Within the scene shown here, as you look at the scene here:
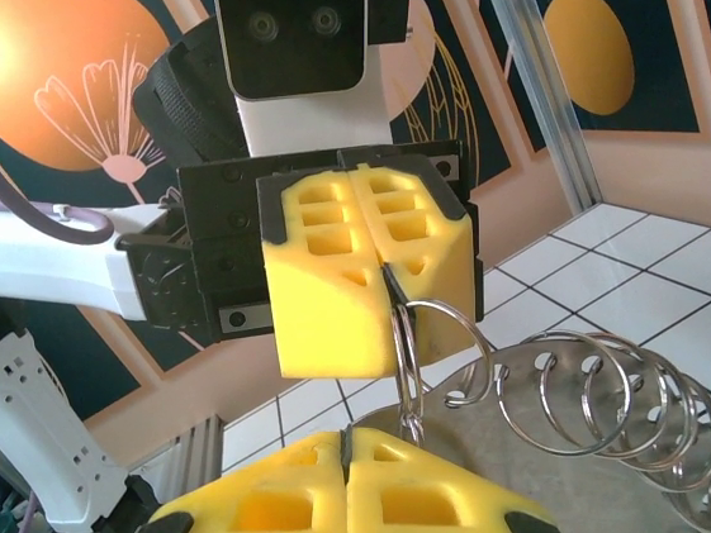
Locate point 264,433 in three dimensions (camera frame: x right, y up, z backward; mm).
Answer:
(-131, -241, -711)

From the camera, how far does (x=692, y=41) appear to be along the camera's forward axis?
543 mm

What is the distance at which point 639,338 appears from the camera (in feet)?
1.727

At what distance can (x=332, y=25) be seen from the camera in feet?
0.477

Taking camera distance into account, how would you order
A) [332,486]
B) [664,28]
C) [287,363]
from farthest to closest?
[664,28], [287,363], [332,486]

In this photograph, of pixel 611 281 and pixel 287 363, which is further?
pixel 611 281

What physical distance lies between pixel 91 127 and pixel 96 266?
1.596 feet

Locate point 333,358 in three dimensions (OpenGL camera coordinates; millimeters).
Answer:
(-5, -20, -109)

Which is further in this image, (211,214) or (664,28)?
(664,28)

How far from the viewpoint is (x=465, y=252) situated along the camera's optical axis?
0.386 feet

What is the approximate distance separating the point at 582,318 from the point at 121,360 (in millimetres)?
665

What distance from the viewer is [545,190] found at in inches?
33.50

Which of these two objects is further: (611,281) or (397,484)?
(611,281)

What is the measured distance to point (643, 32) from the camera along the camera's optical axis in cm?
59.3

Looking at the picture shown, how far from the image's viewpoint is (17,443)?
0.406 meters

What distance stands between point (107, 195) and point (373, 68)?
65.2 centimetres

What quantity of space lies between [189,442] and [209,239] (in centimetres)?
72.2

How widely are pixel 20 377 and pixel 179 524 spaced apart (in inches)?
17.16

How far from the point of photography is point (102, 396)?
77.9cm

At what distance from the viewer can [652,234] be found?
66.8cm

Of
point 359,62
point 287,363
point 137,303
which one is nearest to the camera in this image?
point 287,363

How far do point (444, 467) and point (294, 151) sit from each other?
0.394 ft

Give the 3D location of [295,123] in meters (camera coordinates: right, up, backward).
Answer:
(-0.019, 0.047, -0.163)
